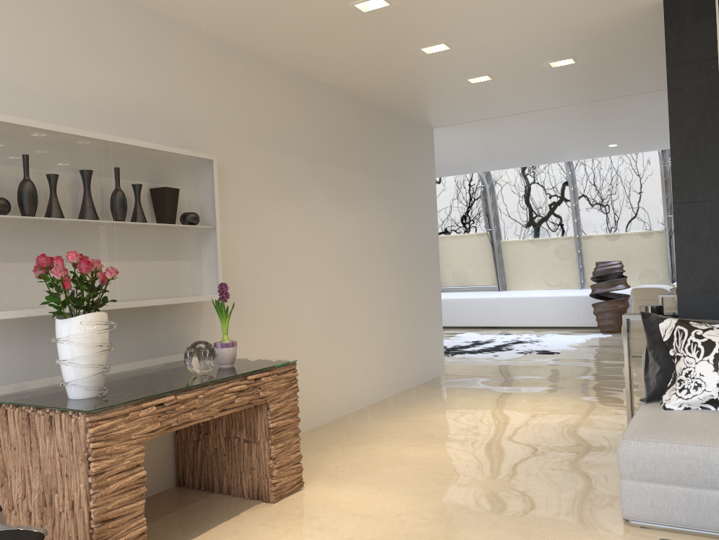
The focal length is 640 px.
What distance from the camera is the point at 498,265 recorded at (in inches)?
498

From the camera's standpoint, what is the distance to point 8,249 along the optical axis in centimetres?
290

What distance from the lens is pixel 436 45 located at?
474 centimetres

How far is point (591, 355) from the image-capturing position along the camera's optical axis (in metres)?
8.48

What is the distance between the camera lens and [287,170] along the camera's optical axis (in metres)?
5.03

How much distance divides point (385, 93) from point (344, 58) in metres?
1.10

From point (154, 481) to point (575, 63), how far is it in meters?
4.51

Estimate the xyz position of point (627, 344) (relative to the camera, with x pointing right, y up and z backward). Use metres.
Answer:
(1.83, -0.51, -4.36)

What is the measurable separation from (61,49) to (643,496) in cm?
364

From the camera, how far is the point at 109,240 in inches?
133

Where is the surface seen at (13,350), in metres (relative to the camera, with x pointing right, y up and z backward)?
(-1.66, -0.38, -3.07)

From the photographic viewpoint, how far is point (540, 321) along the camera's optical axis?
39.7ft

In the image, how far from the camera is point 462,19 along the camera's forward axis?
429 cm

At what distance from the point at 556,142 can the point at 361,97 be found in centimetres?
386

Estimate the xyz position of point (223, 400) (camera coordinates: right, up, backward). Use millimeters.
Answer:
(-675, -647, -3188)

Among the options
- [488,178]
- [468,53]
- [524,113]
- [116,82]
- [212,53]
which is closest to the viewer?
[116,82]

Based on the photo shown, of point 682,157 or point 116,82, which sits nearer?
point 116,82

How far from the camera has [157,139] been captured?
390 cm

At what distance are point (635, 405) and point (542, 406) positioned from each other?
4.29ft

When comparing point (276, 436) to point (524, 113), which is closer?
point (276, 436)

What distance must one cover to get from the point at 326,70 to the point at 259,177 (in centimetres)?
116

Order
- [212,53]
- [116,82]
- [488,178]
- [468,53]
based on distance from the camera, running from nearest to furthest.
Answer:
1. [116,82]
2. [212,53]
3. [468,53]
4. [488,178]

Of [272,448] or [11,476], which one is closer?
[11,476]
